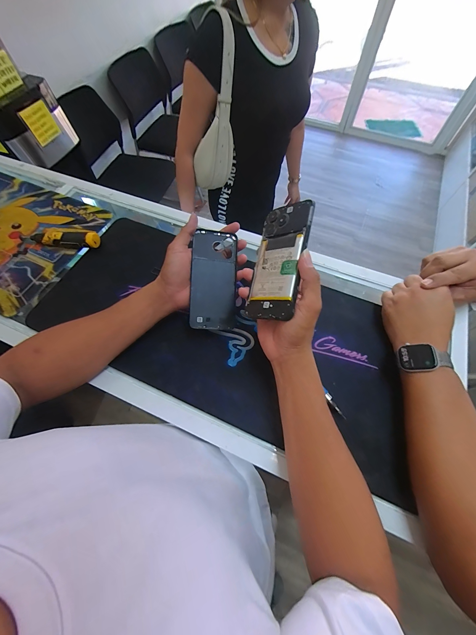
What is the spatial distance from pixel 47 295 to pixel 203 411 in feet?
1.184

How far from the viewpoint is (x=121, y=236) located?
527 millimetres

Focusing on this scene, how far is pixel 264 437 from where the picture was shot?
1.194ft

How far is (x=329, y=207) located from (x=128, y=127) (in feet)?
5.068

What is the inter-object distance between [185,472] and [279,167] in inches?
37.49

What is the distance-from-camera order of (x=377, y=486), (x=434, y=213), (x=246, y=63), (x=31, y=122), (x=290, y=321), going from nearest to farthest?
(x=290, y=321) < (x=377, y=486) < (x=246, y=63) < (x=31, y=122) < (x=434, y=213)

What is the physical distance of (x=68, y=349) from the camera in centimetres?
34.4

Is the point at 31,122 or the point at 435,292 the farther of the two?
the point at 31,122

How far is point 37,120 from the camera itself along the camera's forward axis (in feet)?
2.681

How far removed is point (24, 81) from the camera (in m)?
0.752

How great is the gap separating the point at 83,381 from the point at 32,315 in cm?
17.1

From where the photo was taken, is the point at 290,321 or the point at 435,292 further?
the point at 435,292

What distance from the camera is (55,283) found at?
47.5 centimetres

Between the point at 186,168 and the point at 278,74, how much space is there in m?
0.352

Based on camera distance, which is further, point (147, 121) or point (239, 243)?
point (147, 121)

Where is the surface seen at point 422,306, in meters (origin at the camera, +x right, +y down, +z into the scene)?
(0.271, -0.017, 0.367)

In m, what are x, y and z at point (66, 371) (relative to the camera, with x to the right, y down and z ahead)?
(-0.238, 0.075, 0.346)

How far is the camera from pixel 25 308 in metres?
0.442

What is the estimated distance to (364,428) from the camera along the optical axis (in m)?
0.361

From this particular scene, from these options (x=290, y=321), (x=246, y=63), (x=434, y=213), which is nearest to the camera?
(x=290, y=321)

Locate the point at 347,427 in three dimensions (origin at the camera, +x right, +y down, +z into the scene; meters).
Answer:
(0.159, 0.160, 0.361)

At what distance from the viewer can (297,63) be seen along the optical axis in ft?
2.143

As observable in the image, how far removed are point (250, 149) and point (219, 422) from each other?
0.802 meters
